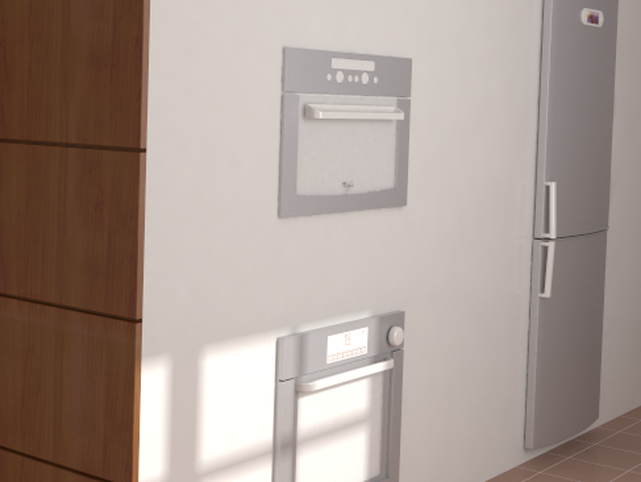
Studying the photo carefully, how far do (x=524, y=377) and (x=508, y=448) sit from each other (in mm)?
266

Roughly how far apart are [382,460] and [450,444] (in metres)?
0.43

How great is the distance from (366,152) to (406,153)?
0.68ft

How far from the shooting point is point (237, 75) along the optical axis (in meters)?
2.94

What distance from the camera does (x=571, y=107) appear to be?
436 cm

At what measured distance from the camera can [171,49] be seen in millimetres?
2747

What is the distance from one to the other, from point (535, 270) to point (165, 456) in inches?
75.4

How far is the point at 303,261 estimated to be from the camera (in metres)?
3.24

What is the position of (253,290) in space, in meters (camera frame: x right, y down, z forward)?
(-0.18, 0.13, 3.08)

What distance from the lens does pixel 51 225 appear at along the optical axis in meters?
2.91

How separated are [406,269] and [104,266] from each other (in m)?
1.16

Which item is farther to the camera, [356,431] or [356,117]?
[356,431]

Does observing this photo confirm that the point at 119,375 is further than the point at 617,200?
No

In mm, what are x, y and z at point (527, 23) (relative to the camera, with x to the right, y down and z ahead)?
(743, -783, 4147)

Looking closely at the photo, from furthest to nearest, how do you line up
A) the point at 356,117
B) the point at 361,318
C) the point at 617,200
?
the point at 617,200
the point at 361,318
the point at 356,117

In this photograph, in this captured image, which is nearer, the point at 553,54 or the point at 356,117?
the point at 356,117

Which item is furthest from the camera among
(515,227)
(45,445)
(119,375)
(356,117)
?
(515,227)

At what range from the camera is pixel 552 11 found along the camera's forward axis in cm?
421

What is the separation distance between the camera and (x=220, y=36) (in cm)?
288

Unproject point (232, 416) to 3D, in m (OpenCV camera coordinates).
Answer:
(-0.23, 0.45, 3.06)

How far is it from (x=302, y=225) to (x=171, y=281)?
20.2 inches

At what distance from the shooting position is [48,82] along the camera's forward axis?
2.88 m

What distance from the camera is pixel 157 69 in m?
2.72
